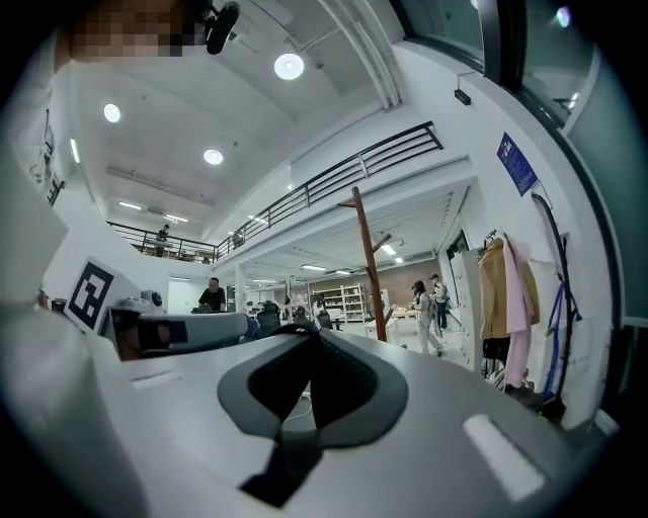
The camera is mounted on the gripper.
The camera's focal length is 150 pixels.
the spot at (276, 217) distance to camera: 3781 mm
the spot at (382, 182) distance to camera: 1951 mm
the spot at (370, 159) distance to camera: 2412 mm
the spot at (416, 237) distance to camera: 4141 mm
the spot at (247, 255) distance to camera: 3921 mm
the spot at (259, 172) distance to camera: 4373 mm
